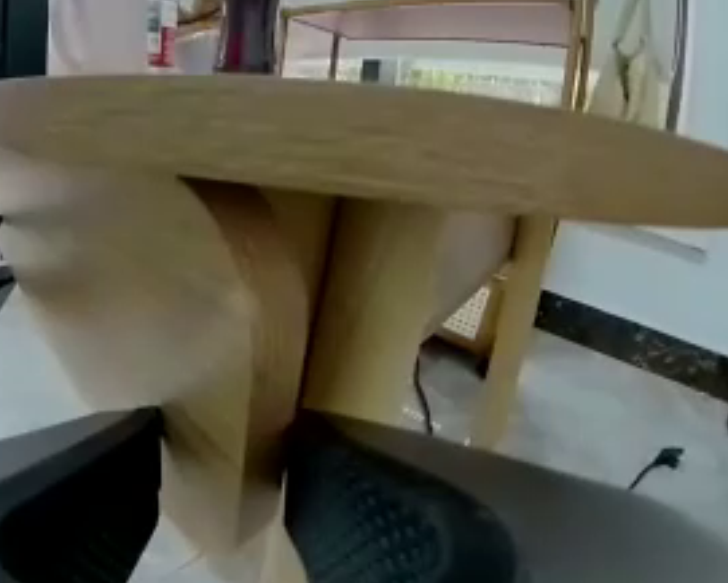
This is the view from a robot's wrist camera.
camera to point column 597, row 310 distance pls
About 936 millimetres.
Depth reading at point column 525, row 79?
About 1059 millimetres.
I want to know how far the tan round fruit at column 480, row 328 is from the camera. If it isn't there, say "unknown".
unknown
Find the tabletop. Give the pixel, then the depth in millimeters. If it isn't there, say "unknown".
column 353, row 143, 57 millimetres
